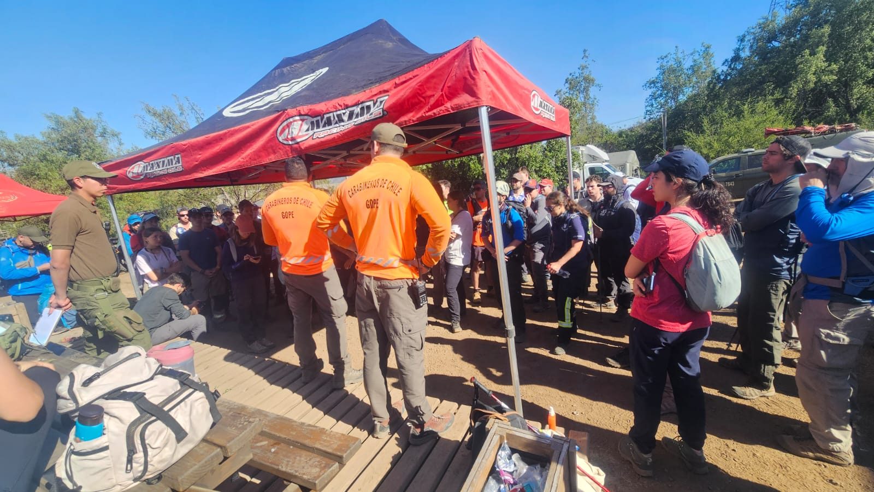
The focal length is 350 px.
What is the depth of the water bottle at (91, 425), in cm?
134.3
